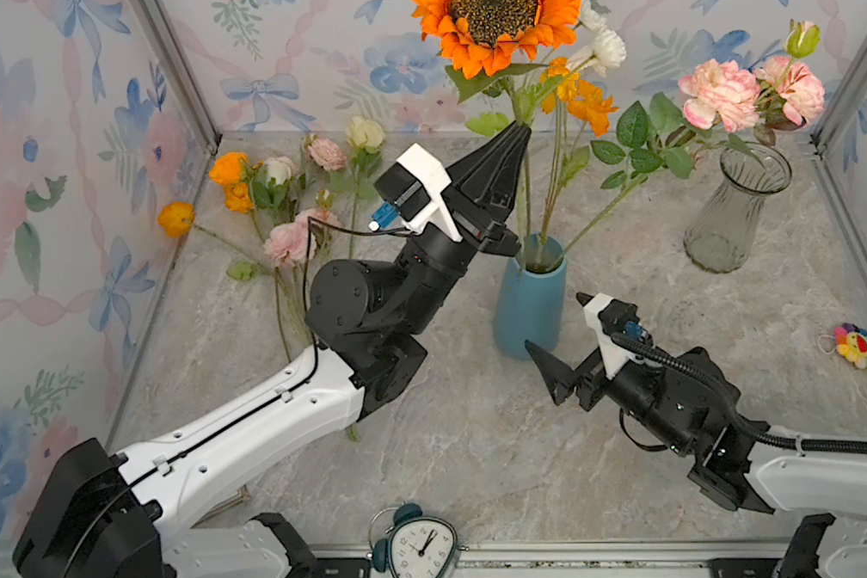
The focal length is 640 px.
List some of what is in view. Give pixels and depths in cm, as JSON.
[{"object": "orange ranunculus flower bunch", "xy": [228, 168], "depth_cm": 111.8}, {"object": "clear glass vase", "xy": [718, 236], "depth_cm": 106.5}, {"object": "teal alarm clock", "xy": [421, 550], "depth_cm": 75.3}]
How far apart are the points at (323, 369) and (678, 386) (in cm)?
33.6
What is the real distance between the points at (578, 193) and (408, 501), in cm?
58.7
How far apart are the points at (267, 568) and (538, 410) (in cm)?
40.7
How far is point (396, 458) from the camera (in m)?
0.86
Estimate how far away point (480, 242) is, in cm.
51.3
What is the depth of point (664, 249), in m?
1.07
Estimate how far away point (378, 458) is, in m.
0.86
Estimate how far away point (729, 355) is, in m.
0.96
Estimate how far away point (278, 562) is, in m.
0.63
